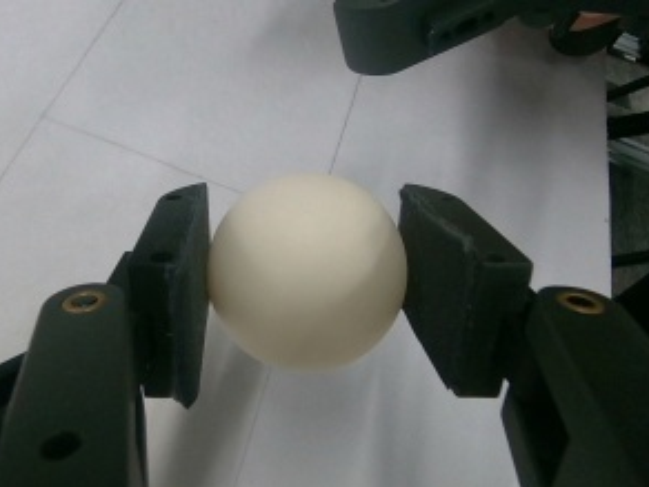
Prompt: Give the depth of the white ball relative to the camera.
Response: 7.5 centimetres

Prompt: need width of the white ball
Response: 3.5 centimetres

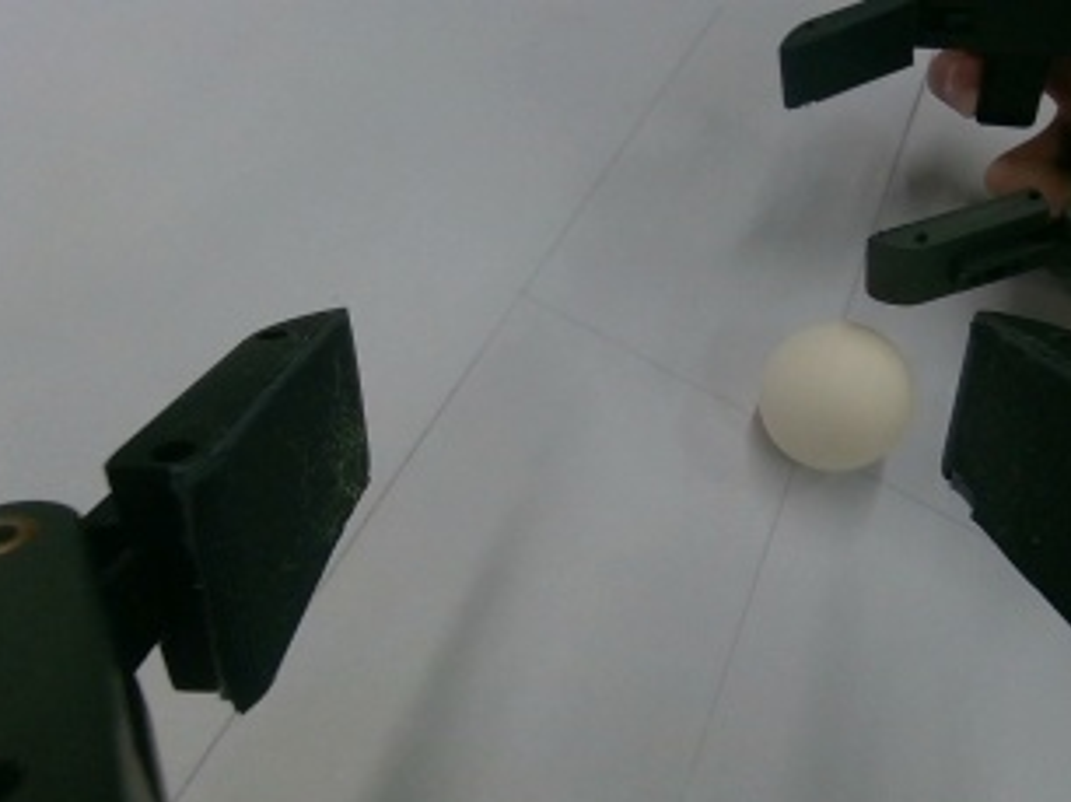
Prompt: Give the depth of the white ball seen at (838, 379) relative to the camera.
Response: 18.9 centimetres

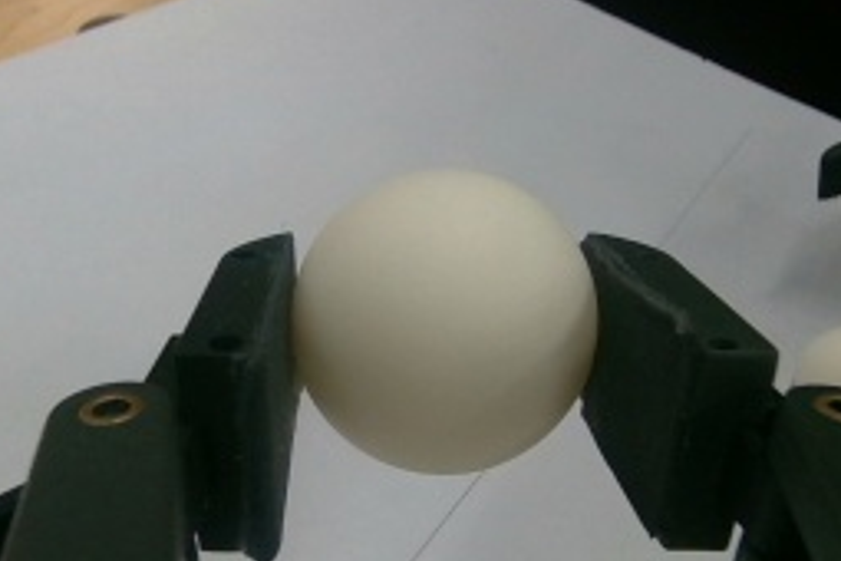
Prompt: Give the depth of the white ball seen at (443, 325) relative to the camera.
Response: 9.7 centimetres

